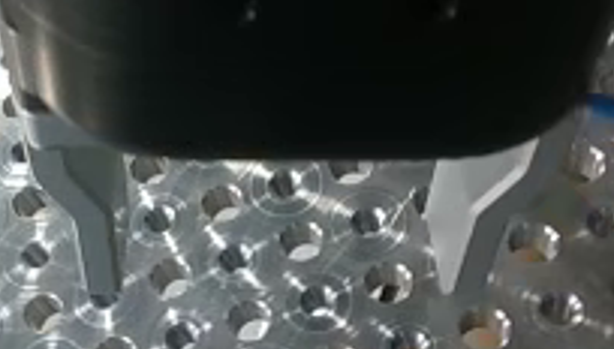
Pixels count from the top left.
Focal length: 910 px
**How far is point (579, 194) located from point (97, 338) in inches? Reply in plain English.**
The estimated distance from point (97, 338) to point (579, 194) is 4.0 inches.

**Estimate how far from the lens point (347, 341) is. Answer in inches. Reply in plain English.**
Point (347, 341) has a depth from the camera of 7.0 inches.

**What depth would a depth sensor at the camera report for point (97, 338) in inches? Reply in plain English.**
The estimated depth of point (97, 338) from the camera is 7.3 inches.

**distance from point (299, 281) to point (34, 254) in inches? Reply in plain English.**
As the crow flies, point (299, 281) to point (34, 254) is 2.4 inches.

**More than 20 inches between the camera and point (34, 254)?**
no

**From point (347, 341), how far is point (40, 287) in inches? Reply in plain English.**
The direct distance between point (347, 341) and point (40, 287) works out to 2.7 inches.

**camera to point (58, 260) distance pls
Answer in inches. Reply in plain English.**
The depth at point (58, 260) is 7.7 inches.

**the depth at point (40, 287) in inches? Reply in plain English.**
From where the picture was taken, point (40, 287) is about 7.6 inches away.

